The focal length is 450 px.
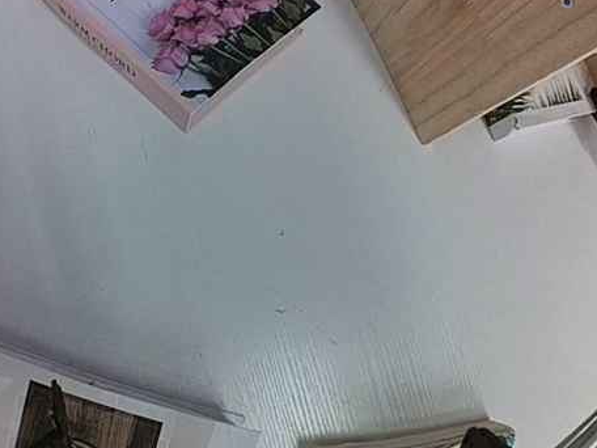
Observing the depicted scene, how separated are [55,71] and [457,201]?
1.269ft

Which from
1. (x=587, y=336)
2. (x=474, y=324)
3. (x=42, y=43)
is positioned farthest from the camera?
(x=587, y=336)

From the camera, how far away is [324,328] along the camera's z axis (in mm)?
356

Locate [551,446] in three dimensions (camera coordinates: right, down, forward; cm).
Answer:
(30.0, 25.6, 42.0)

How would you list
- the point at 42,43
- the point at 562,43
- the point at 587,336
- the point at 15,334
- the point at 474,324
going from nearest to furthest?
the point at 562,43, the point at 15,334, the point at 42,43, the point at 474,324, the point at 587,336

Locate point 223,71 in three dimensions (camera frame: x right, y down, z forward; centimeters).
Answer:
(-5.6, -11.5, 32.0)

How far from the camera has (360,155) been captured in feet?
1.293

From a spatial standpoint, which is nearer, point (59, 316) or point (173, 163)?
point (59, 316)

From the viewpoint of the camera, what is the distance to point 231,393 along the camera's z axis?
1.061 ft

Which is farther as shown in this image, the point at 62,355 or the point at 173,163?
the point at 173,163

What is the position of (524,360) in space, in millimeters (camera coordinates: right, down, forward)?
(243, 144, 421)

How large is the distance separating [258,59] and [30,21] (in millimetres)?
210

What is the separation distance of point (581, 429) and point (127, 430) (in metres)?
0.517

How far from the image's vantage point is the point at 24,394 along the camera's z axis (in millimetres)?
239

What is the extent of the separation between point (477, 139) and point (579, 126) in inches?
8.35

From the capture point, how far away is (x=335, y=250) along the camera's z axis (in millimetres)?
370

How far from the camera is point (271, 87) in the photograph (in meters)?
0.378

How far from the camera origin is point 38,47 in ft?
1.039

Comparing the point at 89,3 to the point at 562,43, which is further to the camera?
the point at 89,3

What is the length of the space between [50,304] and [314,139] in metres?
0.255

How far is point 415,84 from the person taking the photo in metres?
0.394

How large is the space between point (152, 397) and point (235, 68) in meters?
0.256

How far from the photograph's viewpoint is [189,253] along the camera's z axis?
332mm
